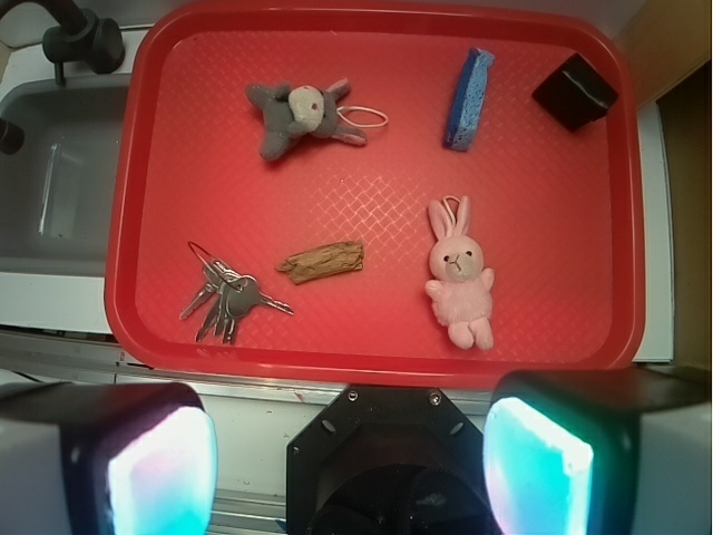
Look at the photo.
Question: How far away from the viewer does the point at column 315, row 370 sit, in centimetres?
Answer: about 27.6 cm

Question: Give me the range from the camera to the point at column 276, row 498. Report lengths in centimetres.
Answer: about 29.3 cm

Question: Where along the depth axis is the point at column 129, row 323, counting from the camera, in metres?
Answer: about 0.292 m

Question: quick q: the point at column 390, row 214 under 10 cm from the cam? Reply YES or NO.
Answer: NO

